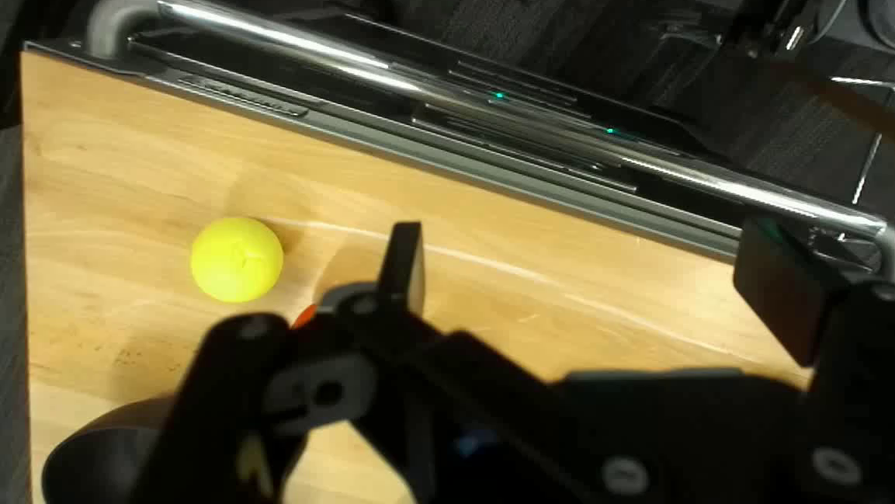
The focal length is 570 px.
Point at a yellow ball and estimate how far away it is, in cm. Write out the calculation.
Pixel: (236, 254)
Opposite edges: (190, 260), (282, 260)
Size in pixels = 282 - 190 = 92 px
Physical size ≈ 6.0 cm
Depth = focal length * physical size / size in pixels = 570 * 6.0 / 92 = 37.2 cm
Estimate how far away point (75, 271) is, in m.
0.451
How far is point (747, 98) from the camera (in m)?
1.203
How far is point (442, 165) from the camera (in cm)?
41.6
